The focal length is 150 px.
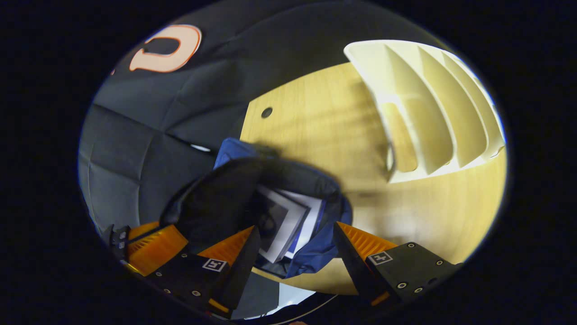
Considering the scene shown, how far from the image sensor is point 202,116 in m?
0.487

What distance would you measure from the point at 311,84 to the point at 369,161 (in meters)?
0.360

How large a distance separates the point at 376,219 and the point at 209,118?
67.7cm

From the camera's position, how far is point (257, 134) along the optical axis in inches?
20.51

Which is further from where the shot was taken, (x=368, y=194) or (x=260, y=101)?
(x=260, y=101)

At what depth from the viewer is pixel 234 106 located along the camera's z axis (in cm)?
51.8

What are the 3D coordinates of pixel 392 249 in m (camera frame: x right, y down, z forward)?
(0.073, 0.067, 0.066)

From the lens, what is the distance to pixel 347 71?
35.2cm

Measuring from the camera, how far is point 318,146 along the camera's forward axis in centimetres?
35.6

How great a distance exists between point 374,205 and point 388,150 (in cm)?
13.1

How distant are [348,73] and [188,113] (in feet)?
1.993

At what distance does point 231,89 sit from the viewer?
0.436m

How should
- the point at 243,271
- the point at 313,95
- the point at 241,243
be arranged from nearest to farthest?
the point at 243,271
the point at 241,243
the point at 313,95

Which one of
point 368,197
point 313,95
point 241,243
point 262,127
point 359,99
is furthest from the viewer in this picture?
point 262,127

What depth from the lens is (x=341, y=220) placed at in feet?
0.822

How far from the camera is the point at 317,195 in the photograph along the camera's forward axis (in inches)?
11.11

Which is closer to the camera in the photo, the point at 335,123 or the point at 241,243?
the point at 241,243

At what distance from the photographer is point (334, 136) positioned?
33.8 centimetres

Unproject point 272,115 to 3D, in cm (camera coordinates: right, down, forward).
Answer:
(-6.1, -21.1, 50.2)

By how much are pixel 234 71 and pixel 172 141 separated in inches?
17.99

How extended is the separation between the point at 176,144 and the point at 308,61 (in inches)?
27.47

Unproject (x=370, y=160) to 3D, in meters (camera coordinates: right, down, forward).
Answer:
(0.172, -0.014, 0.274)

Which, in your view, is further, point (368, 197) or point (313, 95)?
point (313, 95)
